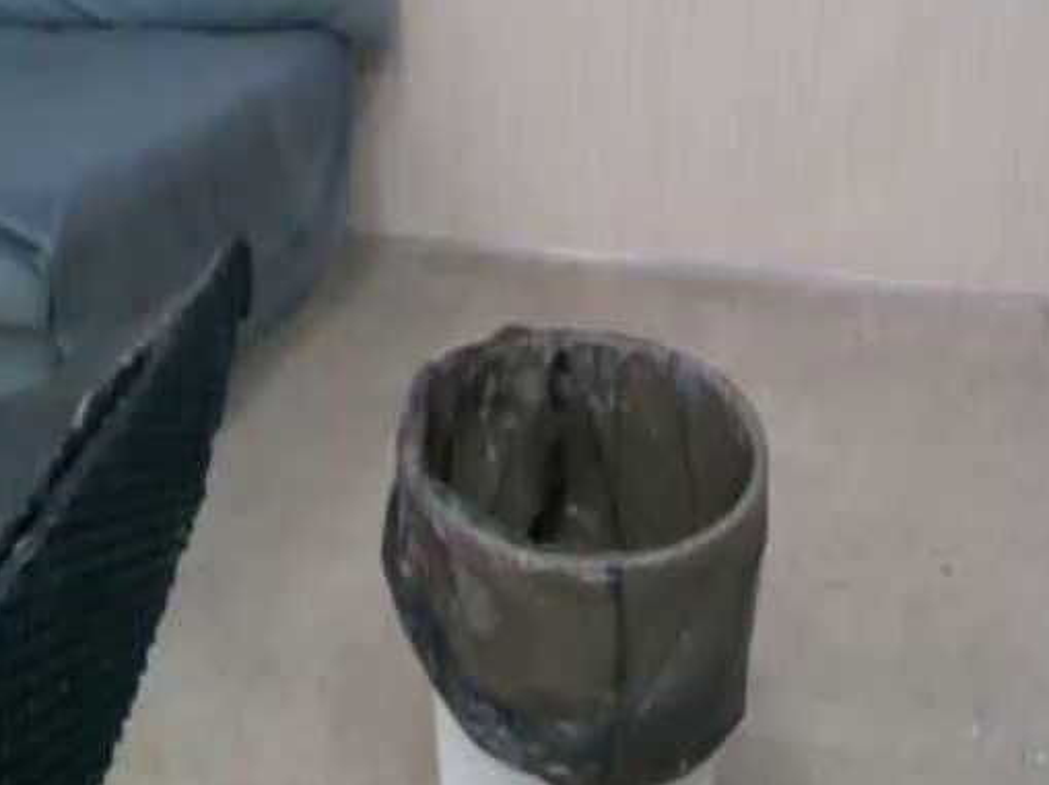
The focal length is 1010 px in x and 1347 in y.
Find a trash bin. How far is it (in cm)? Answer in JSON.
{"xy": [580, 615], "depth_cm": 56.6}
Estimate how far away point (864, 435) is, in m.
1.261
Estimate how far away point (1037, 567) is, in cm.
103.8
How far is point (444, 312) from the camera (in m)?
1.524
